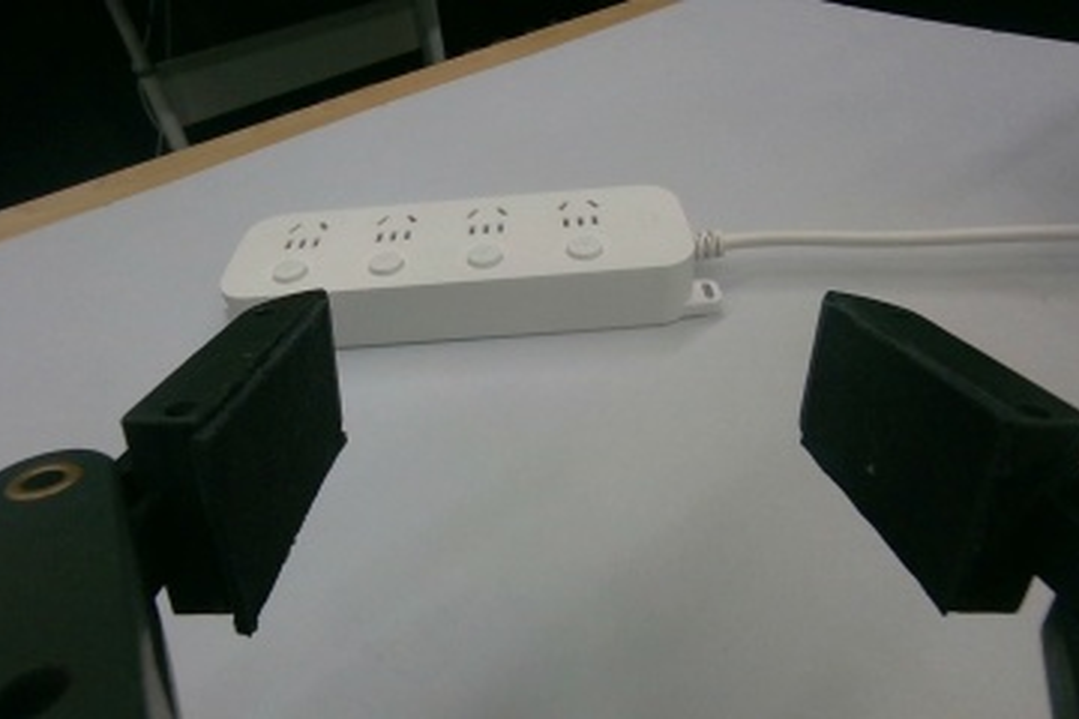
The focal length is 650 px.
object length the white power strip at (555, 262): 20 cm
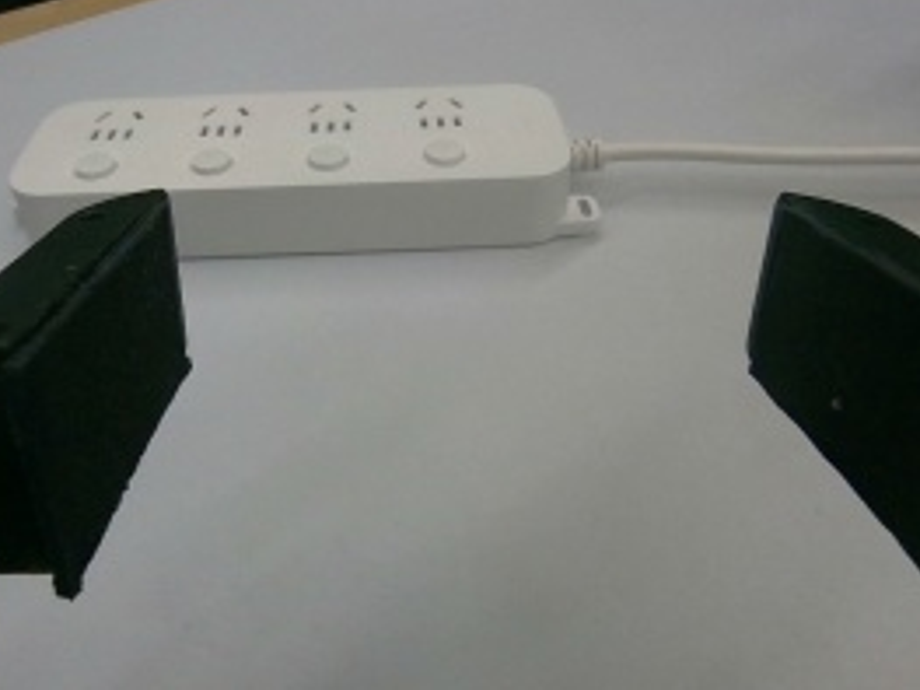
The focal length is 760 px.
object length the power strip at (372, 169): 20 cm
